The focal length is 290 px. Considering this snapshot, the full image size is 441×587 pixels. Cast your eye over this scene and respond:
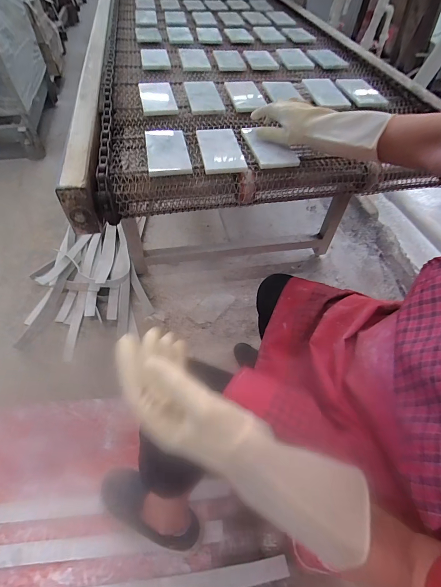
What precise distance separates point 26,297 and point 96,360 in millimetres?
400

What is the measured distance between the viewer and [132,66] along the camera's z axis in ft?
2.59

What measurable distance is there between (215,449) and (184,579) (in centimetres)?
58.8

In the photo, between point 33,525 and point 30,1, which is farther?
point 30,1

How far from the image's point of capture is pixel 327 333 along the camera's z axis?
462 millimetres

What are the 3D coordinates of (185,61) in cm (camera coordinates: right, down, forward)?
(-9.6, -64.4, 80.4)

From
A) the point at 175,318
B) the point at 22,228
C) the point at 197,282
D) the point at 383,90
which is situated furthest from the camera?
the point at 22,228

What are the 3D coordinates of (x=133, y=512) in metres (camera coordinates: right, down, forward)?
(-0.183, 0.462, 0.610)

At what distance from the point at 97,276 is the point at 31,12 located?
1978 millimetres

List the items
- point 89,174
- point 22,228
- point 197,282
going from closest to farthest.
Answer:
point 89,174 < point 197,282 < point 22,228

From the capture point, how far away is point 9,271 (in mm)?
1220

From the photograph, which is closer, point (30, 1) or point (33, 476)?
point (33, 476)

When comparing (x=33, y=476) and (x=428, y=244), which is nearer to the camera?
(x=33, y=476)

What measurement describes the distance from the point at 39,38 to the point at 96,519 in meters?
2.63

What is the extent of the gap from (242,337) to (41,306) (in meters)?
0.79

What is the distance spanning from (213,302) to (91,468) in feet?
2.33

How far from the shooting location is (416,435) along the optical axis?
23.1 cm

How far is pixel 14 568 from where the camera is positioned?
0.59m

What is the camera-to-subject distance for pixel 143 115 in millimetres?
634

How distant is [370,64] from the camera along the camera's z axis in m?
0.86

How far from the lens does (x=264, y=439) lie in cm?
26.2

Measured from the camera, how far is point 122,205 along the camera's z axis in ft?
1.70

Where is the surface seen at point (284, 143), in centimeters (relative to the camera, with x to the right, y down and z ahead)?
(12.3, -28.9, 55.6)
